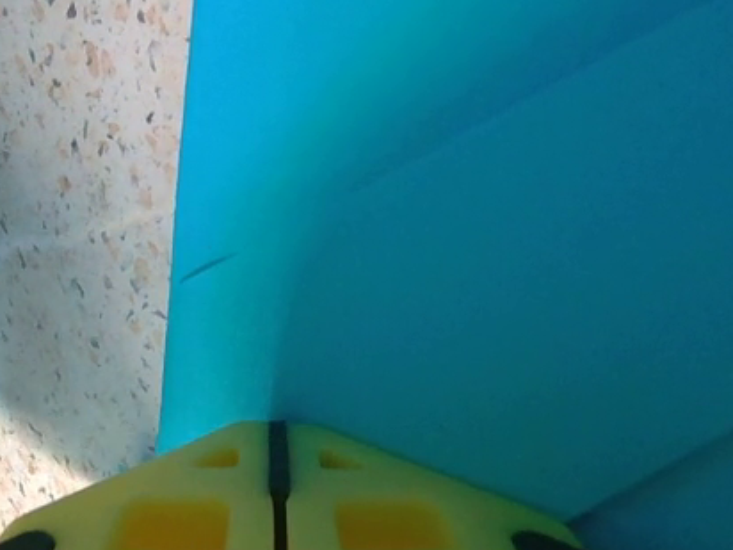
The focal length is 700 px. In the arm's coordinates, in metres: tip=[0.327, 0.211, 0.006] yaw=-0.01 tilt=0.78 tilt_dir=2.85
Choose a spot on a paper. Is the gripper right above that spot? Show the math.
Paper: at (499, 209)
Going straight down, the gripper lands at: (289, 453)
Gap right in the picture ≈ 0.028 m
Gap up in the picture ≈ 0.040 m
Picture right, in the arm's axes = (cos(yaw), sin(yaw)) = (cos(-0.01), sin(-0.01)) = (1.000, -0.010)
Picture up, in the arm's axes = (-sin(yaw), cos(yaw)) = (0.010, 1.000)
Move = gap right × picture right + gap up × picture up = 0.028 × (1.000, -0.010) + 0.040 × (0.010, 1.000) = (0.028, 0.040) m
Goal = tip + move = (0.327, 0.211) + (0.028, 0.040) = (0.355, 0.251) m
Distance to move = √(0.028² + 0.040²) = 0.049 m
Lined up (within 0.02 m)? 0.049 ≥ 0.02, so no
